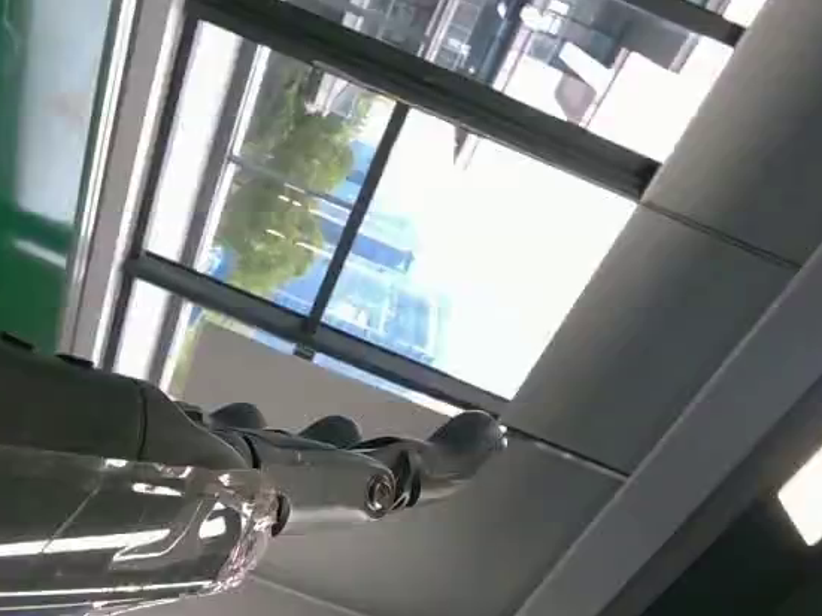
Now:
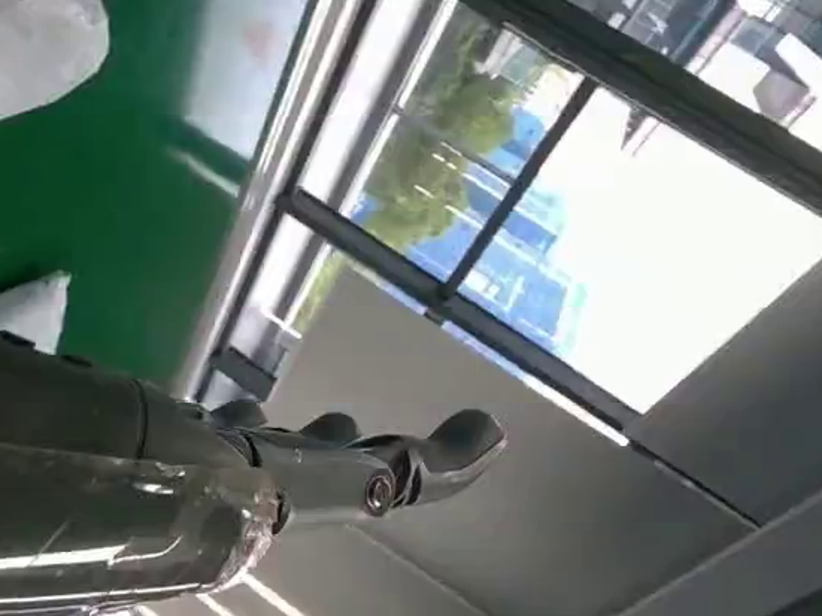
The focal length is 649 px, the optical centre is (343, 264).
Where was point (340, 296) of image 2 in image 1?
[205, 350]
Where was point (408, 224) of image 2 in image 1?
[270, 269]
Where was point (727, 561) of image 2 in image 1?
[613, 520]
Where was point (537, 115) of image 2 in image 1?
[371, 144]
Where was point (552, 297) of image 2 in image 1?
[421, 313]
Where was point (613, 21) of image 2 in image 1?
[420, 50]
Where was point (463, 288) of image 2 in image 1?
[329, 319]
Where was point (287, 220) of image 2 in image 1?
[139, 285]
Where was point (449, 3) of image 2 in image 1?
[263, 52]
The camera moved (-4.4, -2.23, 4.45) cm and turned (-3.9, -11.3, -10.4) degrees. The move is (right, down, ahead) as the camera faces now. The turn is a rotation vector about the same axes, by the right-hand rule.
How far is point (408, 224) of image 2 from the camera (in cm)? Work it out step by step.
Same point in image 1: (270, 269)
Lens distortion: small
Without the rotation = (270, 269) rotated by (3.9, 11.3, 10.4) degrees = (402, 223)
Parallax in x = 402 - 408 = -6 px, too small to triangulate
Depth: about 332.7 cm
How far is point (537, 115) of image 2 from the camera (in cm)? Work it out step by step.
Same point in image 1: (371, 144)
Lens distortion: small
Without the rotation = (371, 144) rotated by (3.9, 11.3, 10.4) degrees = (530, 112)
Parallax in x = 530 - 537 = -7 px, too small to triangulate
Depth: about 288.1 cm
